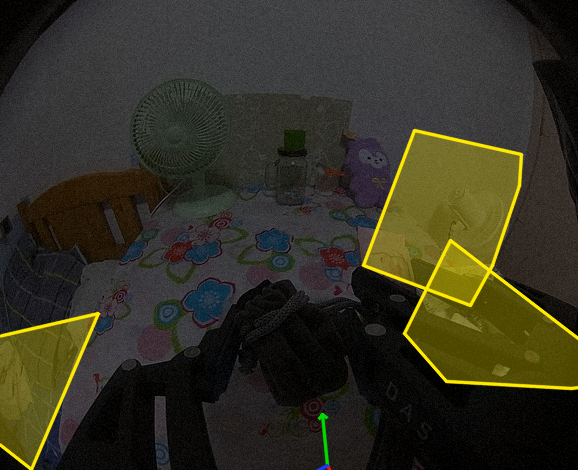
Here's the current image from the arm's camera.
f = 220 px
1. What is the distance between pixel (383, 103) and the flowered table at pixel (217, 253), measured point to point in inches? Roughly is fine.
25 inches
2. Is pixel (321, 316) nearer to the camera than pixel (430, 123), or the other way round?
pixel (321, 316)
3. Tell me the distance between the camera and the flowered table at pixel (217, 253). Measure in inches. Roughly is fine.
15 inches
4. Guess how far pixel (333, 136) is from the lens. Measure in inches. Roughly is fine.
23 inches
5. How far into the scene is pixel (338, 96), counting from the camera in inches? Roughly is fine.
20 inches
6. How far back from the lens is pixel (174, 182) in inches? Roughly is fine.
24 inches
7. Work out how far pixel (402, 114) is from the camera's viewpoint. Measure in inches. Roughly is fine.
21 inches
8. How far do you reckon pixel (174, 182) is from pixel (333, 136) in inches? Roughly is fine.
20 inches
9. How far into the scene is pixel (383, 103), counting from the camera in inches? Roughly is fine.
21 inches
